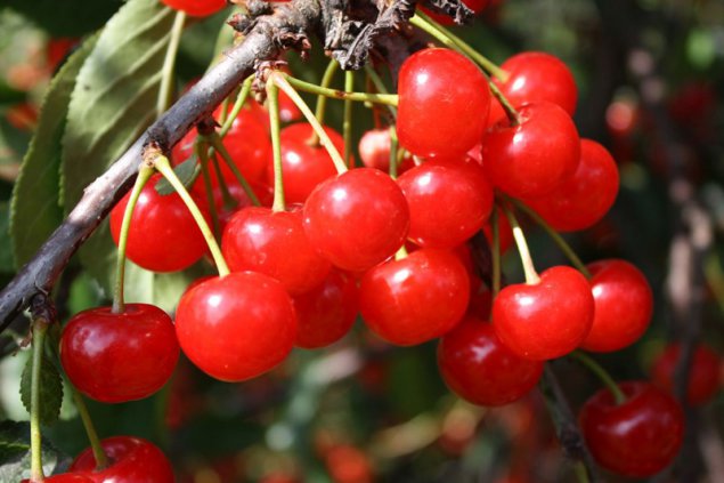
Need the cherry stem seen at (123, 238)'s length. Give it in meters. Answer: The longest visible dimension of the cherry stem seen at (123, 238) is 0.025 m.
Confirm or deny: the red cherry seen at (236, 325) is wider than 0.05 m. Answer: No.
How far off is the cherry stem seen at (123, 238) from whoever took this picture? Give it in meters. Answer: Looking through the camera, the cherry stem seen at (123, 238) is about 0.235 m away.
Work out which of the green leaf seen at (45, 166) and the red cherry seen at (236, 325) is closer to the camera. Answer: Out of the green leaf seen at (45, 166) and the red cherry seen at (236, 325), closest to the camera is the red cherry.
